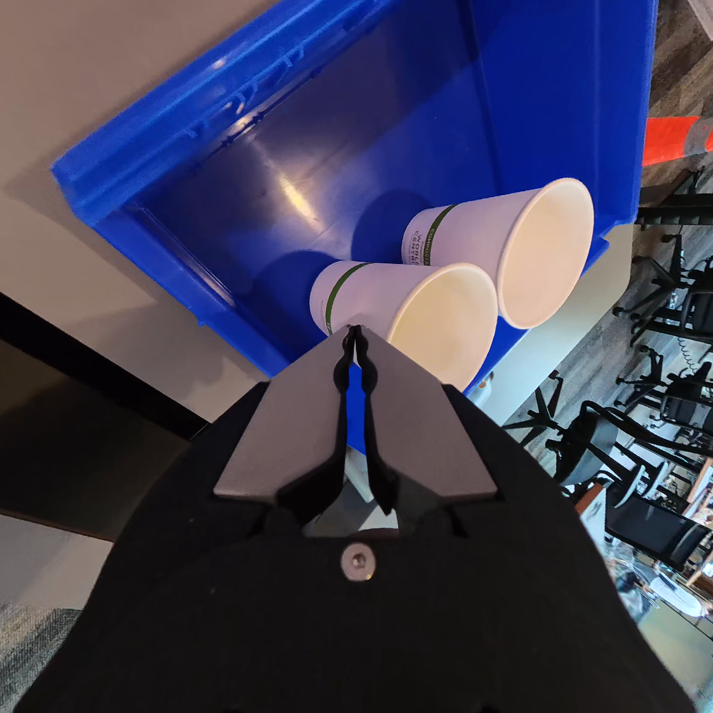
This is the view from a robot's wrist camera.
d(point (x=217, y=324), the blue bin near (x=270, y=162)) (inches):
4
distance between point (x=604, y=60) and point (x=700, y=289) (inches):
106
farther one between point (x=700, y=289) and the blue bin near (x=270, y=162):
point (x=700, y=289)
farther object (point (x=604, y=60) | point (x=686, y=409)):
point (x=686, y=409)
